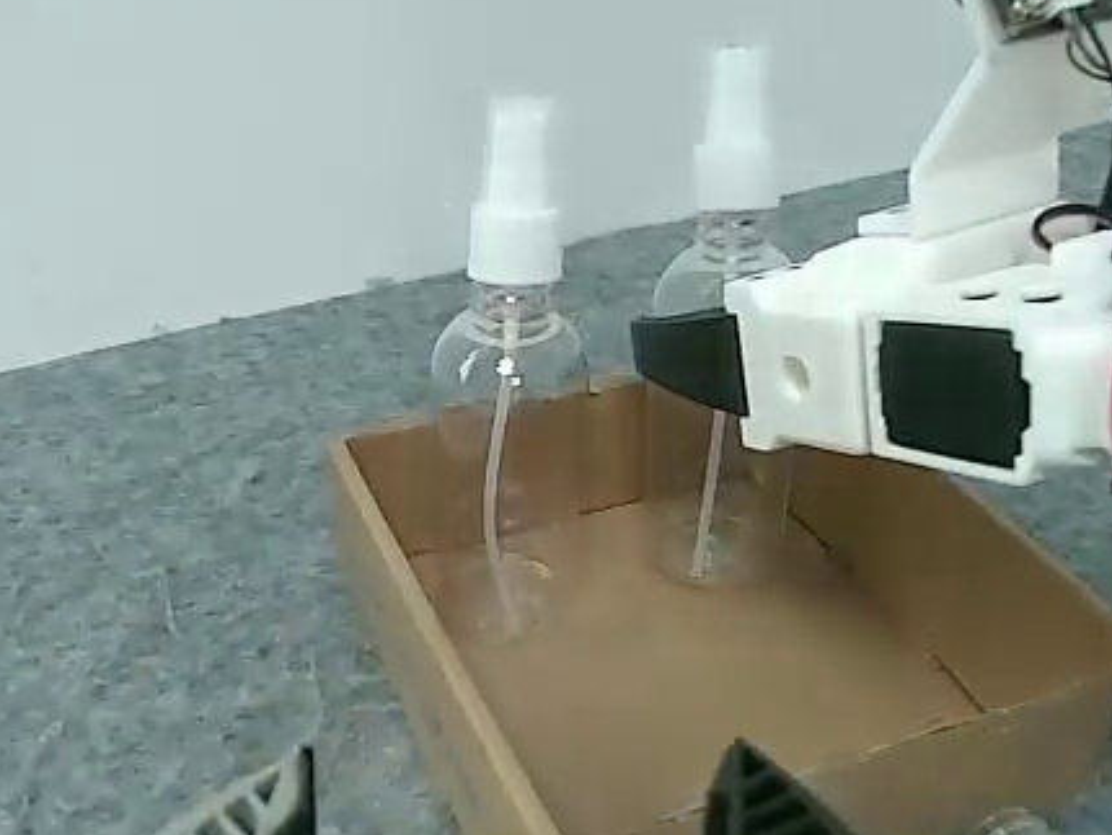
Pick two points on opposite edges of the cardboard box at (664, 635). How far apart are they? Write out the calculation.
True size ≈ 16.4 cm
Edges: (411, 723), (1002, 519)
Size in the image = √((1002 - 411)² + (723 - 519)²) = 625 px
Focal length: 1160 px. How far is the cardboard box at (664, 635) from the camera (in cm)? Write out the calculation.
Depth = focal length · true size / size in the image = 1160 · 16.4 / 625 = 30.4 cm
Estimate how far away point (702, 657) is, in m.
0.344
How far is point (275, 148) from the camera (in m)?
0.464
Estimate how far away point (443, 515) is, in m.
0.360
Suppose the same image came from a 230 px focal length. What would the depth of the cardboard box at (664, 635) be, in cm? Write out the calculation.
Depth = focal length · true size / size in the image = 230 · 16.4 / 625 = 6.0 cm
